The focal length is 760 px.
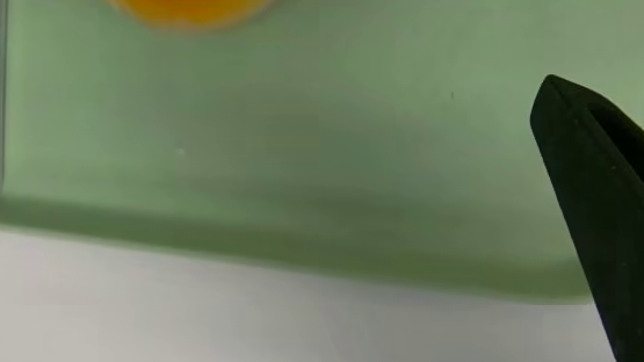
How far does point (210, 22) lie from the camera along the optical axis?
19.0 centimetres

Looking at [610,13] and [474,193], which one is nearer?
[610,13]

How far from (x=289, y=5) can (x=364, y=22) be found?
0.069 ft

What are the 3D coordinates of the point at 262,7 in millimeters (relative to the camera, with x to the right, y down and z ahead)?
(-17, -49, 210)

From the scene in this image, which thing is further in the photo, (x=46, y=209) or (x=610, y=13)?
(x=46, y=209)

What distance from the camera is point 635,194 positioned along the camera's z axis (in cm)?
9.9

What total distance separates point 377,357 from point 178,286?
69mm

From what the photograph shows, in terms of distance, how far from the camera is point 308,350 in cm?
25.6

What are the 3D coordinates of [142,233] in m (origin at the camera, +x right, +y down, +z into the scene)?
(-0.059, 0.017, 0.240)

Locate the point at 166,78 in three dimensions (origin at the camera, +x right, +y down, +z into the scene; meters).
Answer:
(-0.047, -0.031, 0.221)

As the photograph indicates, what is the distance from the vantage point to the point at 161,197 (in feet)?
0.778

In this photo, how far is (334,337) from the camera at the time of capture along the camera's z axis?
0.830ft

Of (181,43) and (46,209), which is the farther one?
(46,209)

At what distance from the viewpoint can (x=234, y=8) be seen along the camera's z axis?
18.8 centimetres

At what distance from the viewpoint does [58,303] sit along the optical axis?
261mm

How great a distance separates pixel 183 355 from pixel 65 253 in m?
0.055

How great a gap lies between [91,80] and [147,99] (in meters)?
0.019

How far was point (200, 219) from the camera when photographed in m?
0.239

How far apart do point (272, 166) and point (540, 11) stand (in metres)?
0.085

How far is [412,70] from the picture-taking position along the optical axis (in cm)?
21.4

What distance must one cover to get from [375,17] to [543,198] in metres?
0.070
